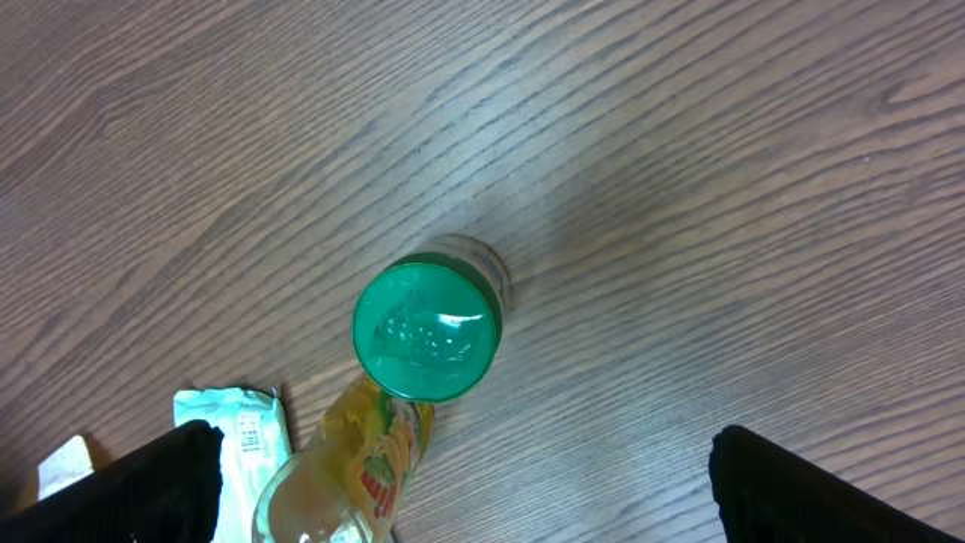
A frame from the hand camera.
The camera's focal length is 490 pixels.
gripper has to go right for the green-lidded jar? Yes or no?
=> no
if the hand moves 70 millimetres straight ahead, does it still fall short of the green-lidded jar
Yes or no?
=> yes
